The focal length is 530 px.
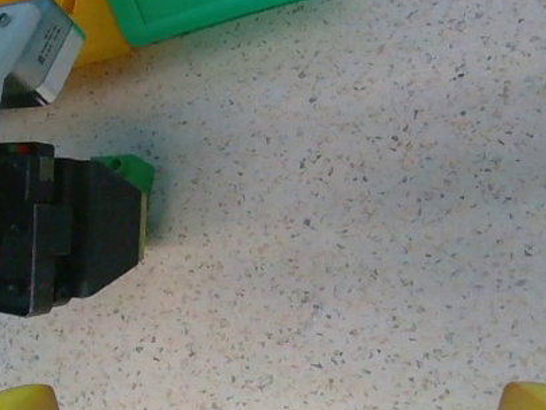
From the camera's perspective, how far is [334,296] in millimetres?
244

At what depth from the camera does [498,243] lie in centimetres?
22.5

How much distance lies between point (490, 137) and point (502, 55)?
0.042 meters

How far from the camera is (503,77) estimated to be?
24.7cm

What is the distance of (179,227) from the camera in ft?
0.944

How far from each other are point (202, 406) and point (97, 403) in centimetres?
6.3

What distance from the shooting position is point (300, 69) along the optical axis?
0.291 metres

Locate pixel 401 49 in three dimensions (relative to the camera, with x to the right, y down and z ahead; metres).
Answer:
(0.066, -0.080, 0.272)

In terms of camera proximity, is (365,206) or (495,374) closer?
(495,374)

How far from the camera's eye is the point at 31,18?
8.29 inches

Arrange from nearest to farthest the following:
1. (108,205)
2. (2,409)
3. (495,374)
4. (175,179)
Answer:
(2,409), (495,374), (108,205), (175,179)

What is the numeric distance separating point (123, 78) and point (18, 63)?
0.447 ft

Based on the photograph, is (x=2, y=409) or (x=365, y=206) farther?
(x=365, y=206)

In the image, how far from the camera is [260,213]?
0.894 ft

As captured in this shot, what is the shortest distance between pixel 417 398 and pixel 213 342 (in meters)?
0.100

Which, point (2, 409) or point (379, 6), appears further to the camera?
point (379, 6)

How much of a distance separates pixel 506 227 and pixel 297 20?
0.162 metres

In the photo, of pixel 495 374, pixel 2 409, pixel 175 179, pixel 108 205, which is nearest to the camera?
pixel 2 409

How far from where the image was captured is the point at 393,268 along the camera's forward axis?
0.238m

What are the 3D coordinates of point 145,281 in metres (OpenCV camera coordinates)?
(-0.069, 0.042, 0.285)

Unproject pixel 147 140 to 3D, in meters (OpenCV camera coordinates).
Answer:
(-0.075, -0.039, 0.316)

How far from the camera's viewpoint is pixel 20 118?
36.5 centimetres

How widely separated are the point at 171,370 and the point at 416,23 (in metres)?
0.217
